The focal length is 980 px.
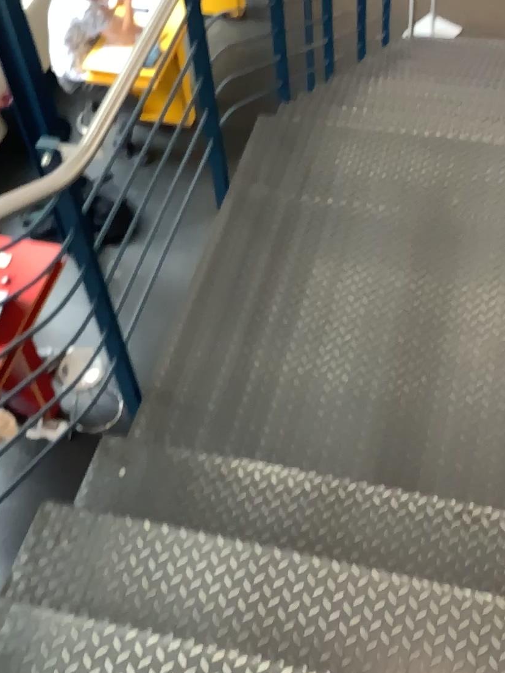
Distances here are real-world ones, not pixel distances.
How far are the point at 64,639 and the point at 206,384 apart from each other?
105cm

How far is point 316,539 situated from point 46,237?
951mm

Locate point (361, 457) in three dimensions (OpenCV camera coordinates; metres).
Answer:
(0.30, 0.33, 2.67)

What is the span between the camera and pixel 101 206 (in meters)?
2.47

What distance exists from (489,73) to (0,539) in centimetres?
309

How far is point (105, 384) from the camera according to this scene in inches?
104

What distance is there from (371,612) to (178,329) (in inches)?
47.3

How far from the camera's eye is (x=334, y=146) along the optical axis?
3.47 meters

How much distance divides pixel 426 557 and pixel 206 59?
1747 mm

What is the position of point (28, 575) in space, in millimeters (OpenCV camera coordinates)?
(-481, 512, 2142)

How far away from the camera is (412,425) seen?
2725 millimetres

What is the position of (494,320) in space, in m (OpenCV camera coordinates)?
(0.73, -0.05, 2.93)

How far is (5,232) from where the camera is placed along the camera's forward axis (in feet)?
7.09

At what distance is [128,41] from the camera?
7.49 feet

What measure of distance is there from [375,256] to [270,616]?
4.58ft

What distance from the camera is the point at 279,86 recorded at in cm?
390

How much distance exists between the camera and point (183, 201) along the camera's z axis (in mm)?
3131

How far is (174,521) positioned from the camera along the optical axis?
2355 mm
